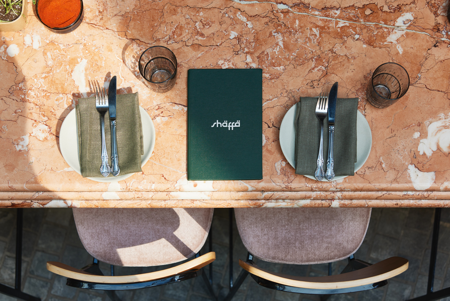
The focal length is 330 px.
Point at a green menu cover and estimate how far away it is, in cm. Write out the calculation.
Pixel: (225, 124)
Opposite edges: (225, 69), (225, 179)
Size in the image = 179 - 69 = 110 px
Physical size: about 25.8 cm
Distance from the camera = focal length * physical size / size in the image = 330 * 25.8 / 110 = 77.4 cm
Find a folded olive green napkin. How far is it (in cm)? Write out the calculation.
Pixel: (123, 135)
Opposite edges: (101, 176), (119, 95)
Size in the image = sqrt((119 - 101)^2 + (176 - 95)^2) = 83 px
Physical size: about 18.7 cm
Distance from the camera = focal length * physical size / size in the image = 330 * 18.7 / 83 = 74.3 cm
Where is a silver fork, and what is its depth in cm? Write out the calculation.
Pixel: (102, 112)
Opposite edges: (99, 86), (105, 176)
Size in the image = sqrt((105 - 99)^2 + (176 - 86)^2) = 90 px
Physical size: about 20.0 cm
Distance from the camera = focal length * physical size / size in the image = 330 * 20.0 / 90 = 73.3 cm
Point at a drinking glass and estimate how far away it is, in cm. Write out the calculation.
Pixel: (158, 68)
Opposite edges: (154, 46), (163, 91)
Size in the image = sqrt((163 - 154)^2 + (91 - 46)^2) = 46 px
Physical size: about 10.7 cm
Distance from the camera = focal length * physical size / size in the image = 330 * 10.7 / 46 = 76.8 cm
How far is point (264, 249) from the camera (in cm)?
95.0
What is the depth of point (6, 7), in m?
0.741
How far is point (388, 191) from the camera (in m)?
0.764
